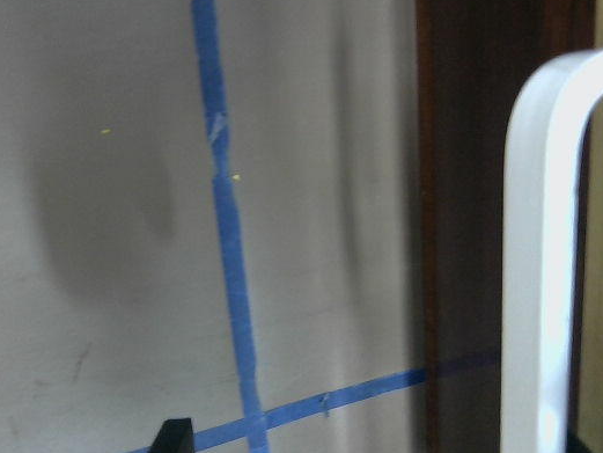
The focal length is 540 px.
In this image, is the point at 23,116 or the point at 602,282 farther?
the point at 23,116

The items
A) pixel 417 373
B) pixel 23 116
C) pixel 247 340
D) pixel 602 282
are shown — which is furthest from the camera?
pixel 417 373

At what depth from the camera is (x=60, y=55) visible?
207 millimetres

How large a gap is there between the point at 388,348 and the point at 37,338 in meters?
0.168

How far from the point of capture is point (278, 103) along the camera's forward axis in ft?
0.787

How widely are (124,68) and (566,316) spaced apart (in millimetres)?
181

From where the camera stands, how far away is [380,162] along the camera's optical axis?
0.263m

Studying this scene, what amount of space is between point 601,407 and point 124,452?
0.196 m

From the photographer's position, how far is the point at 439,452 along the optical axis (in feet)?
0.989

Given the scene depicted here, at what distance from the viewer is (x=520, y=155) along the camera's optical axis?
139 millimetres

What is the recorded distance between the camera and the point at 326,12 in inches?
9.48

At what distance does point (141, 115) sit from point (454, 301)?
183 millimetres

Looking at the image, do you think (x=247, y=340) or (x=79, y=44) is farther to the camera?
(x=247, y=340)

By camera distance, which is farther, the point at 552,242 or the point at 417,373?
the point at 417,373

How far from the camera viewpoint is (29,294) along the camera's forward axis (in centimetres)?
21.8

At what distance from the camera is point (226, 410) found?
0.257m

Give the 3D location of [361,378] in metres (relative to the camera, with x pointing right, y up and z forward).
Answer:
(0.032, -0.080, 0.282)

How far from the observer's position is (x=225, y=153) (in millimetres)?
236

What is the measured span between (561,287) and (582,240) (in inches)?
1.64

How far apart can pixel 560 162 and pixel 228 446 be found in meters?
0.205

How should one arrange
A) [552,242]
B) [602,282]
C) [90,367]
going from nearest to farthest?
[552,242] → [602,282] → [90,367]

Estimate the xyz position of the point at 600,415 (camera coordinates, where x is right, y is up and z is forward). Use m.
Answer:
(0.093, -0.059, 0.165)

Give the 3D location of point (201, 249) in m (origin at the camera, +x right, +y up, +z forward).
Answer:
(-0.044, -0.010, 0.240)
